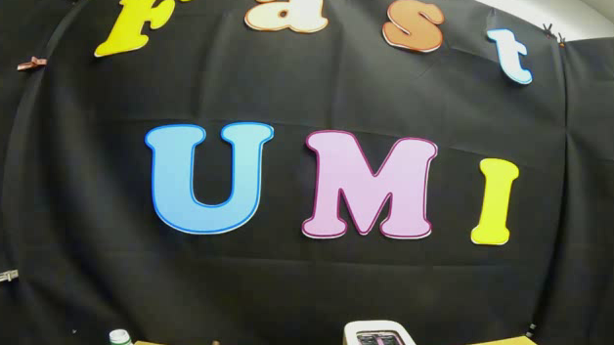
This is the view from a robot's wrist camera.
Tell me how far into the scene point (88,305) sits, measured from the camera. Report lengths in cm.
69.2cm.
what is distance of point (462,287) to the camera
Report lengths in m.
0.769m.
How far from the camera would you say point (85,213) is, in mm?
709mm.
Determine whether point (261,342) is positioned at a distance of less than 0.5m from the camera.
No.
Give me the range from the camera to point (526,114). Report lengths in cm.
80.2cm.
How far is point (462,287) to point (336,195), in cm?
47.8cm.
